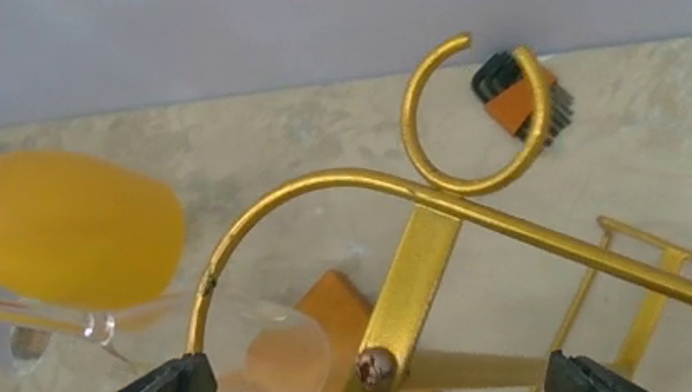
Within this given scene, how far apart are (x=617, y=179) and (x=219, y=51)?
314mm

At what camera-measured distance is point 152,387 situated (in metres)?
0.119

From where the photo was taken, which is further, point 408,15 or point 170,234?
point 408,15

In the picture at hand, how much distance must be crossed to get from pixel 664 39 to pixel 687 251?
0.146m

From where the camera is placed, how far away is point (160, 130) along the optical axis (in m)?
0.681

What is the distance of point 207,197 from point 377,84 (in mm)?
176

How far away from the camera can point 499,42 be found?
511 millimetres

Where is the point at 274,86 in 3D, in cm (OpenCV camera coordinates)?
(-5.9, -9.2, 62.2)

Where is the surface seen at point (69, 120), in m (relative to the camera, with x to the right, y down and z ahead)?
(-0.275, -0.075, 0.748)

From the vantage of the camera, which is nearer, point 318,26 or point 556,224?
point 556,224

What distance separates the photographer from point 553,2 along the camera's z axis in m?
0.455

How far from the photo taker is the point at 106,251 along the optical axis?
35.8cm

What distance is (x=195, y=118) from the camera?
663 millimetres

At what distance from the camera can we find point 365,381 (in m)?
0.153

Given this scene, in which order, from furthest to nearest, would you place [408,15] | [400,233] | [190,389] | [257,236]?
[257,236] > [400,233] > [408,15] > [190,389]

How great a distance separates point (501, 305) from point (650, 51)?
196 millimetres

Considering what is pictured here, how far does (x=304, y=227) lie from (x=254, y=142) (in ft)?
0.314

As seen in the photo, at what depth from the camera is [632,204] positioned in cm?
45.6

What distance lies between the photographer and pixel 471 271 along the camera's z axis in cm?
49.8

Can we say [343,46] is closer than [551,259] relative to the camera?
No

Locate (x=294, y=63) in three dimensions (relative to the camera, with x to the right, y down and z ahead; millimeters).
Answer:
(-39, -104, 578)

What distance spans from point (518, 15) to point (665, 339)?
0.224 metres

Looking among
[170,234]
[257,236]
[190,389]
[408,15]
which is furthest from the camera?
[257,236]
